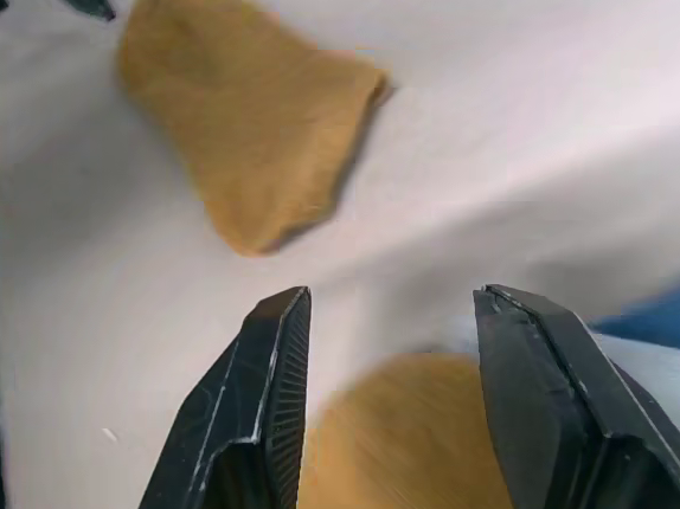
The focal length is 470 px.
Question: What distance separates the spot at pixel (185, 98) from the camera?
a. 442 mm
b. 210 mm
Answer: b

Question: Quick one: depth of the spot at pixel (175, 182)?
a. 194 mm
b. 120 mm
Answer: a

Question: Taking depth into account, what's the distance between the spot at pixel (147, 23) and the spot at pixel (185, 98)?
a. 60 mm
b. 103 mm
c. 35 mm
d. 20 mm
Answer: a

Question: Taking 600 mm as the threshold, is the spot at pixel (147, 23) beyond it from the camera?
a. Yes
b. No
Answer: b

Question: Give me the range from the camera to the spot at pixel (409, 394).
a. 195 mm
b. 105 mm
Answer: b

